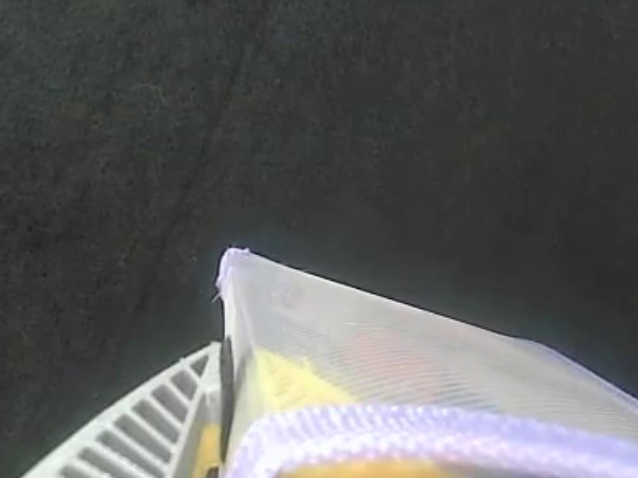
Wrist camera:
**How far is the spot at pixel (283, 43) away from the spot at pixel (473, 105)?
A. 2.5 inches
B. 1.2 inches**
A

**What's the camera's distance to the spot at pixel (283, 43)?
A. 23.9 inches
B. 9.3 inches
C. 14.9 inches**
B

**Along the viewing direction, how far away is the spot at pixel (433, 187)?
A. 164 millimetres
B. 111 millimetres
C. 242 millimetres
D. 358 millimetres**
C

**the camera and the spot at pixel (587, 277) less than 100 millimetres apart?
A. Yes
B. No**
B

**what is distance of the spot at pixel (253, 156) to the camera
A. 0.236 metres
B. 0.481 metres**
A

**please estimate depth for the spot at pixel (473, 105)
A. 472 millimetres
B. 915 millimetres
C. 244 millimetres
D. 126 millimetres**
C

